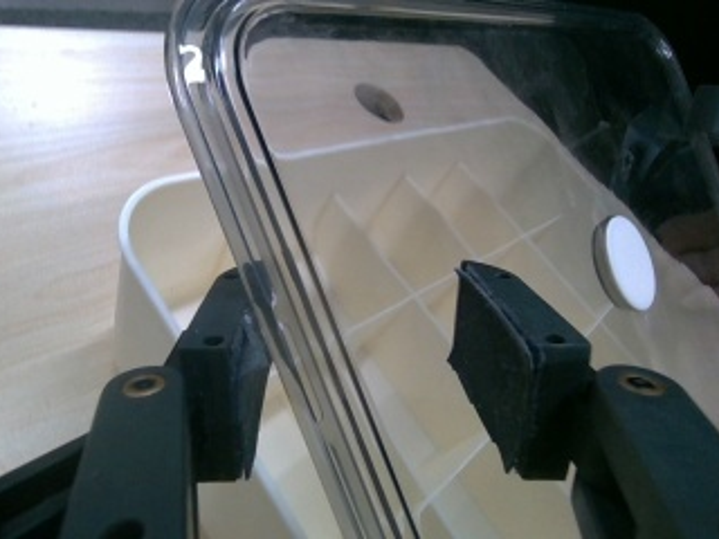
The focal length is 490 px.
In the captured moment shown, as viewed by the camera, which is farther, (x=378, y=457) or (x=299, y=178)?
(x=299, y=178)

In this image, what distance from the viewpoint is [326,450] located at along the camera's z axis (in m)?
0.086

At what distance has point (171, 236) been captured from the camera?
174 mm

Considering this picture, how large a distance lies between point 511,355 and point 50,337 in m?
0.177

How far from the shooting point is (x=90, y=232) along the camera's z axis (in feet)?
0.706

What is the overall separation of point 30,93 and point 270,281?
0.788ft

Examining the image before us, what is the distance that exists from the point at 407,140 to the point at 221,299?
7.41 inches

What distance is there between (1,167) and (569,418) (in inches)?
9.76

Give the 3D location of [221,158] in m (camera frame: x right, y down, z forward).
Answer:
(-0.025, -0.020, 0.088)

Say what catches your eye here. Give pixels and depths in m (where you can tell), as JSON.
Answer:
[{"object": "round white sticker", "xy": [623, 261]}, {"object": "white compartment box", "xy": [149, 241], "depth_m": 0.164}]

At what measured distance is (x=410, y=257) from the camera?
0.925 ft

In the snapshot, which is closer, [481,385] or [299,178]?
[481,385]

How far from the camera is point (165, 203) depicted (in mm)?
157

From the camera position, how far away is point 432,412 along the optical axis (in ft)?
0.763

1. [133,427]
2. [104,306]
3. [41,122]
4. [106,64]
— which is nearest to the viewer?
[133,427]

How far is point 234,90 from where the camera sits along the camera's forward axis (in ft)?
0.293

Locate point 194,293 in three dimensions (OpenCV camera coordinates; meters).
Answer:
(-0.074, 0.011, 0.213)

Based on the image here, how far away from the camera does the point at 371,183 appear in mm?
259
